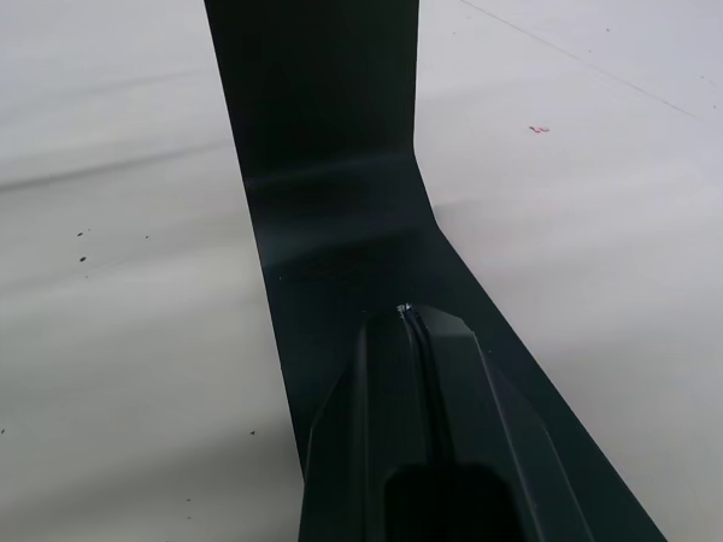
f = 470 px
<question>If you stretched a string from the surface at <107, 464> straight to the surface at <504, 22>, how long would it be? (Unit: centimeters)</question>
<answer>Going straight from the surface at <107, 464> to the surface at <504, 22> covers 28.3 centimeters.</answer>
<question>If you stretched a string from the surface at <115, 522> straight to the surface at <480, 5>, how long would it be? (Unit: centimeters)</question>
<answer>Going straight from the surface at <115, 522> to the surface at <480, 5> covers 31.7 centimeters.</answer>
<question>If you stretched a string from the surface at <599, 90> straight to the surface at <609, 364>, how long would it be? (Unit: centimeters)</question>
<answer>Going straight from the surface at <599, 90> to the surface at <609, 364> covers 14.7 centimeters.</answer>
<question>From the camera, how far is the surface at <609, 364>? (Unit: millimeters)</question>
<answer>From where the picture was taken, the surface at <609, 364> is about 100 millimeters away.</answer>
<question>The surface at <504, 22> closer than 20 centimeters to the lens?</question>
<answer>No.</answer>
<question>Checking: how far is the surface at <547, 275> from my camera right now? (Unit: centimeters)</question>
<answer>The camera sees the surface at <547, 275> at a depth of 12.0 centimeters.</answer>
